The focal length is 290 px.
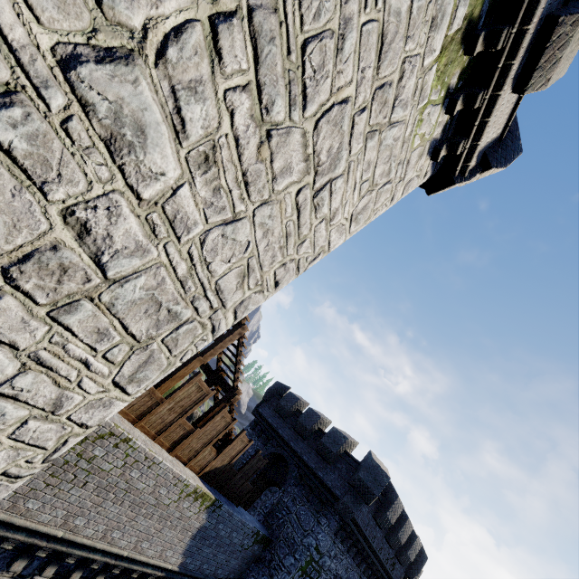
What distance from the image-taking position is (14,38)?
5.87 ft

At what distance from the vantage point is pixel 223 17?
2.48 metres

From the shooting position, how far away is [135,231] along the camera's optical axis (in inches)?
117

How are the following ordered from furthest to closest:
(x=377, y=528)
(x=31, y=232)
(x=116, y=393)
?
1. (x=377, y=528)
2. (x=116, y=393)
3. (x=31, y=232)

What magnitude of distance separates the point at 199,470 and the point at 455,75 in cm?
1348

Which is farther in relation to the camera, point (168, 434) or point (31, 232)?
point (168, 434)

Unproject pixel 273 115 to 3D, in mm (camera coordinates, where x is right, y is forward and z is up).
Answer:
(-183, 3340, 2009)

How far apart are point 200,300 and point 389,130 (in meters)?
4.36

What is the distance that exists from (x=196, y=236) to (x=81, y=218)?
1196 millimetres

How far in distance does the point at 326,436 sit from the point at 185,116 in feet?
62.9

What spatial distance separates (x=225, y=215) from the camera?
3666mm

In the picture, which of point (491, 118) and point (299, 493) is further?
point (299, 493)

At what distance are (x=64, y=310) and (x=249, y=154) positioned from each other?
2595 millimetres

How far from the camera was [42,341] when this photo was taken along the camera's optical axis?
295 centimetres

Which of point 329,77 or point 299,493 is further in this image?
point 299,493

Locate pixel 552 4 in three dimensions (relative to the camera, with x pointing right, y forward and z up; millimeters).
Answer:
(5153, 5676, 5596)

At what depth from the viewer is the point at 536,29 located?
19.0ft

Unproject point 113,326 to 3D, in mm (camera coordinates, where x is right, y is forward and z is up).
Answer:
(-2083, 3428, -434)

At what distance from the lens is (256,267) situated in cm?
466

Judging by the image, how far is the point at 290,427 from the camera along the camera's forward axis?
20.4 meters

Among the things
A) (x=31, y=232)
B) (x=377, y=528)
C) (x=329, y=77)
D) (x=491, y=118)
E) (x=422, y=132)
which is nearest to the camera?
(x=31, y=232)

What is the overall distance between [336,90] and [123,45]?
259 centimetres

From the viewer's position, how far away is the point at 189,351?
468 centimetres
